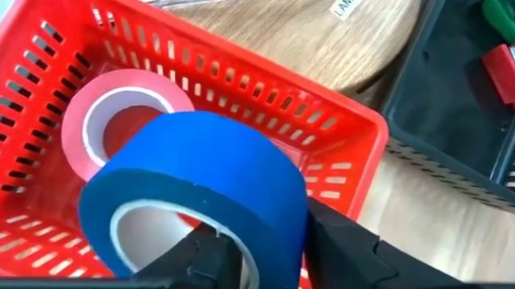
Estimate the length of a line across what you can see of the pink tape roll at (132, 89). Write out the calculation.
True size ≈ 5.7 cm
Opposite edges: (63, 148), (166, 78)
Size in the image = √((166 - 63)² + (148 - 78)²) = 125 px
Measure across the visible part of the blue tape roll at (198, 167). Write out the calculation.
True size ≈ 5.4 cm
Opposite edges: (103, 167), (302, 251)
Size in the image = √((302 - 103)² + (251 - 167)²) = 216 px
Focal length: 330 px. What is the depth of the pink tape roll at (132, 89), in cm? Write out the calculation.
Distance = focal length × true size / size in the image = 330 × 5.7 / 125 = 15.0 cm
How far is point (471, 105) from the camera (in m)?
0.198
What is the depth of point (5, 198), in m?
0.149
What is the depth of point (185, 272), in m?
0.060
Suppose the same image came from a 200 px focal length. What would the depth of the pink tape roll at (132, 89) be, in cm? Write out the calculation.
Distance = focal length × true size / size in the image = 200 × 5.7 / 125 = 9.1 cm
